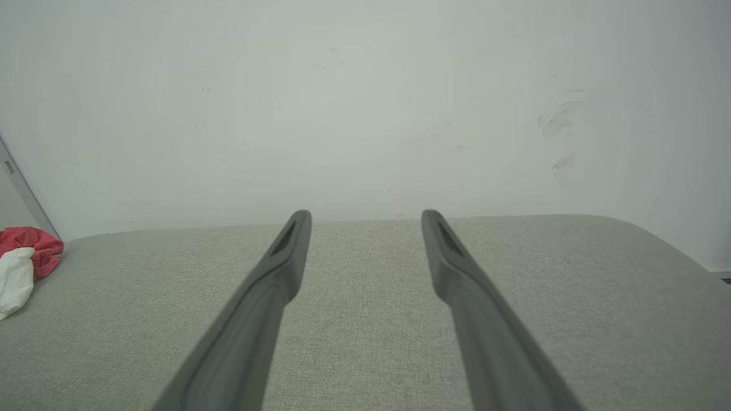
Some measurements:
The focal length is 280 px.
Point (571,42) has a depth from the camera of forty-nine centimetres.
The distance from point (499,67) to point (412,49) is seventeen centimetres.
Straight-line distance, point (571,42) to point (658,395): fifty-five centimetres.
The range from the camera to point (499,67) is fifty-two centimetres.
